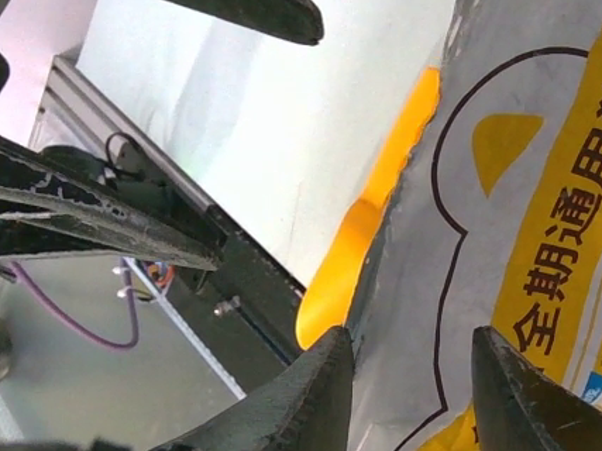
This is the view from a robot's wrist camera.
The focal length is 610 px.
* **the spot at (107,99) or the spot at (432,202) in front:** the spot at (432,202)
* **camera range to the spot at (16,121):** 88.4 centimetres
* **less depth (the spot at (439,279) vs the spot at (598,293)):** the spot at (439,279)
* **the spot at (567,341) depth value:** 18.1 centimetres
